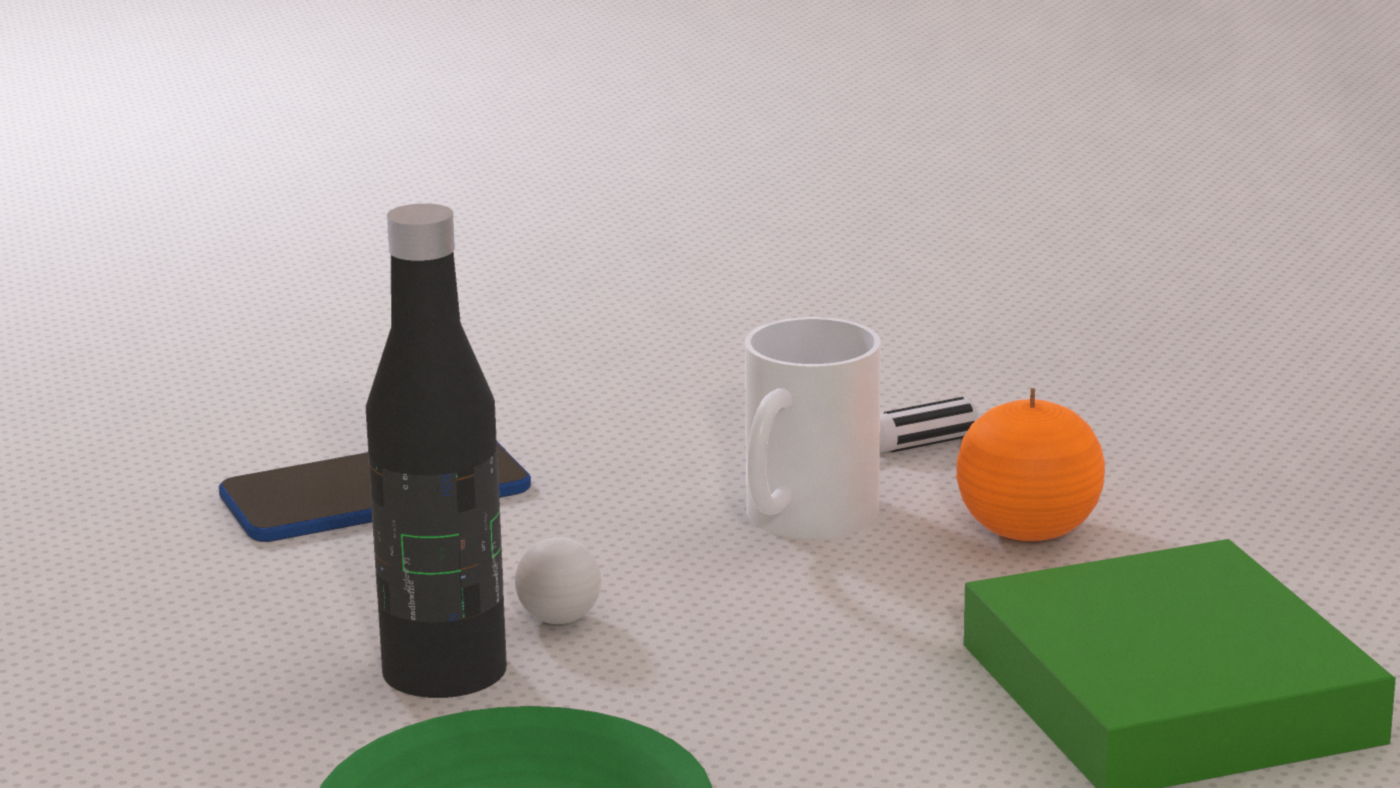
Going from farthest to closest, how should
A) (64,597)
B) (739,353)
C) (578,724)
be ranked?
(739,353) > (64,597) > (578,724)

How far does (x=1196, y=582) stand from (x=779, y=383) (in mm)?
244

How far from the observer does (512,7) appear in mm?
2569

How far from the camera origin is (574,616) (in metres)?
1.45

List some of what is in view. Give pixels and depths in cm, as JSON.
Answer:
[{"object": "bottle", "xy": [434, 477], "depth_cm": 135.5}, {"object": "ball", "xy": [558, 580], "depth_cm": 144.3}]

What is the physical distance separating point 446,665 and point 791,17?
123.4 cm

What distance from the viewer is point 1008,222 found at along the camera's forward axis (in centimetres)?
202.1

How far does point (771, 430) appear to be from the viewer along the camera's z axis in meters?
1.54

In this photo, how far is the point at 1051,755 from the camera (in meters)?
1.34

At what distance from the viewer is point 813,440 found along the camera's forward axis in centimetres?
153.4

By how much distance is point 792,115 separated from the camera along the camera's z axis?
2260 millimetres

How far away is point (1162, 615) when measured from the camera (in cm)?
138.9

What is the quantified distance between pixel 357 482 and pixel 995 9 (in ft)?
3.59

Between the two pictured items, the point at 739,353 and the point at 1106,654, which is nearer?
the point at 1106,654

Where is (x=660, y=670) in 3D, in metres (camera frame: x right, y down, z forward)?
(-0.019, 0.133, 1.421)

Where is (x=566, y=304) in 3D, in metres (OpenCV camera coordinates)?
(-0.085, -0.057, 1.886)

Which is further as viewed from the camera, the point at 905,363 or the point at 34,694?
the point at 905,363

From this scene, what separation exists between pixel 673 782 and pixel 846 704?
0.13 m
